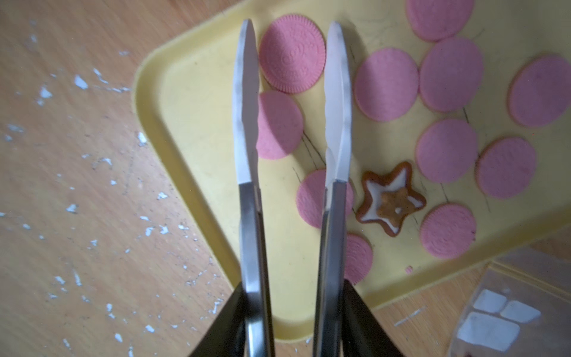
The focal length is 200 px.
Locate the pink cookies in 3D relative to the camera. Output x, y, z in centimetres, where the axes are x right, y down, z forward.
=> (6.5, -5.6, 13.5)
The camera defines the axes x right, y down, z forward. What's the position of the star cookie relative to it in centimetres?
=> (6.9, 1.3, 13.5)
